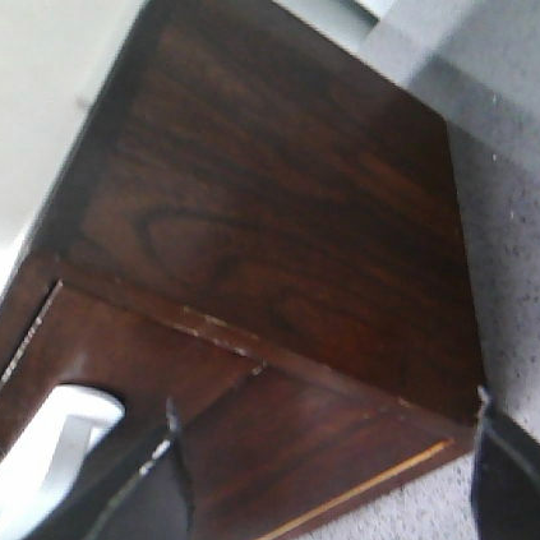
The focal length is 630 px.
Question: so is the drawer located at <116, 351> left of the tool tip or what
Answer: yep

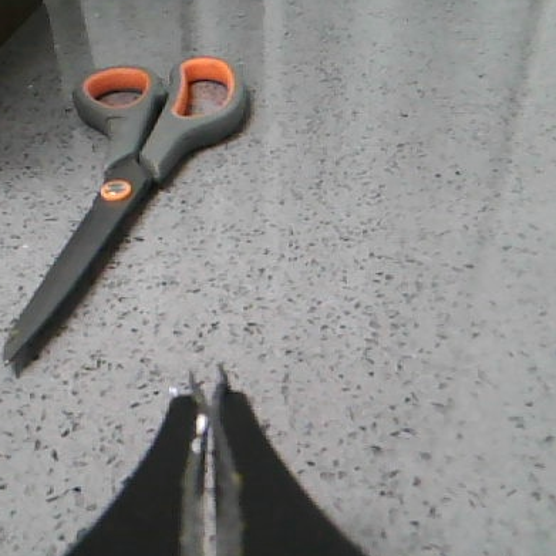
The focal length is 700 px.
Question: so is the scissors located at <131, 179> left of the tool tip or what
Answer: yep

